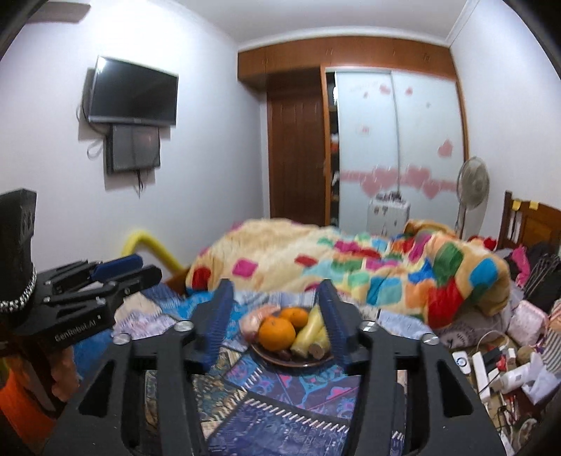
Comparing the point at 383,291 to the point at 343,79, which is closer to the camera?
the point at 383,291

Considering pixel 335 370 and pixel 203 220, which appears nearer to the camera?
pixel 335 370

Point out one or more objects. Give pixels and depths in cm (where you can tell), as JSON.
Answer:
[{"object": "fan", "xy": [472, 186]}, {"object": "dark round plate", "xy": [281, 361], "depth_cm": 32.4}]

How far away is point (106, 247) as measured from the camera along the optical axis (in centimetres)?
102.2

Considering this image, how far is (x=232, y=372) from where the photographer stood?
1.027 ft

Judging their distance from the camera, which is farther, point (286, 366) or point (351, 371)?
point (286, 366)

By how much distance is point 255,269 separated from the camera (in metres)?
0.79

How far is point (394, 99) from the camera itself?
5.280 feet

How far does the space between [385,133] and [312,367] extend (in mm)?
2147

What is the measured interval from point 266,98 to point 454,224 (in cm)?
286.4

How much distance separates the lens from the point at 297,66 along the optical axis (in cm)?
182.8

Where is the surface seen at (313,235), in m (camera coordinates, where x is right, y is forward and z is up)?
(0.208, 1.126, -0.013)

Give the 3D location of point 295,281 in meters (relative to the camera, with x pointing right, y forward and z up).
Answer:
(0.067, 0.679, -0.155)

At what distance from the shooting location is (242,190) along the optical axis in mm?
2530

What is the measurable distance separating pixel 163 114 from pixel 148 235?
860 mm

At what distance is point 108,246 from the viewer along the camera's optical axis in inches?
40.84

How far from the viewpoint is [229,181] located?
7.460 ft

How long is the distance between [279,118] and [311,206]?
1.30m
